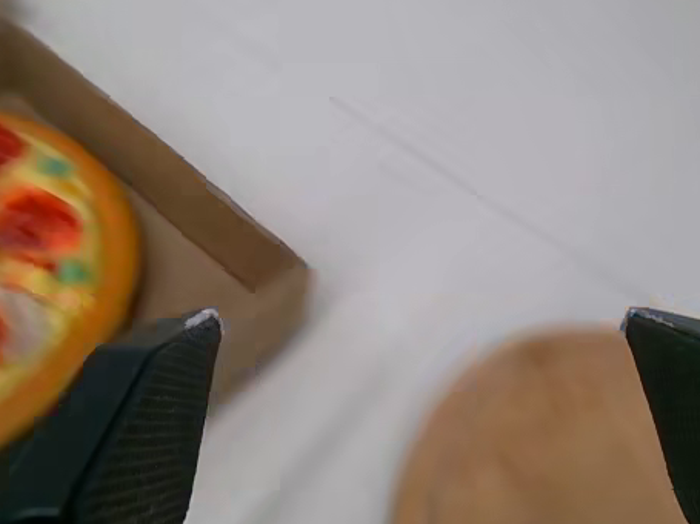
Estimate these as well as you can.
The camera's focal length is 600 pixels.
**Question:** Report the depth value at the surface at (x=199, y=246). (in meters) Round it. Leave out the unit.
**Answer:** 0.25

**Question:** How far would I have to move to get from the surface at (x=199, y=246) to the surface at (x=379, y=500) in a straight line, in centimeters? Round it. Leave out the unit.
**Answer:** 12

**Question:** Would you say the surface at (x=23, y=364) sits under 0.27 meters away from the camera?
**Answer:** Yes

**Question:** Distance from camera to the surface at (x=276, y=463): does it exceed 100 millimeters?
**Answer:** Yes

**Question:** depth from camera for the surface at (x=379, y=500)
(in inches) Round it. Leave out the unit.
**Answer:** 8

